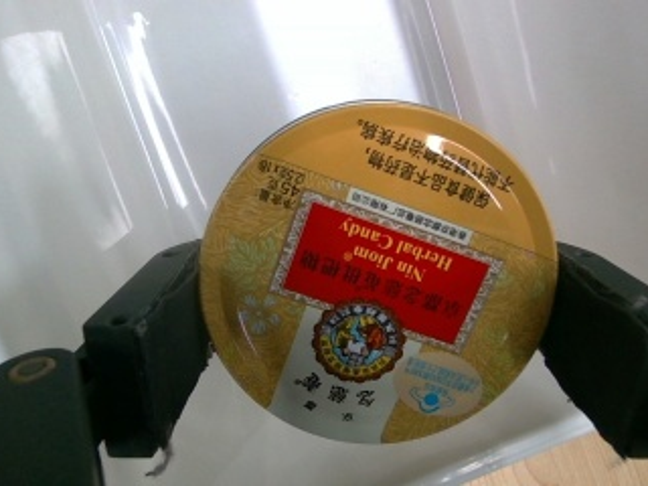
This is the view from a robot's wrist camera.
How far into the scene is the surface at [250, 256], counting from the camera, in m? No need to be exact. That's 0.08 metres.
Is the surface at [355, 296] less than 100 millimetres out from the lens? yes
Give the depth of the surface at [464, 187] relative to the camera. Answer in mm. The depth is 78 millimetres.
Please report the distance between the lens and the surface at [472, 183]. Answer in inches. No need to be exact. It's roughly 3 inches from the lens.
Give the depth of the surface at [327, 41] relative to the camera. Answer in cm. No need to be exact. That's 21 centimetres.
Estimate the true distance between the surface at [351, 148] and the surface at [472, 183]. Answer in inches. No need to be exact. Looks like 1 inch.
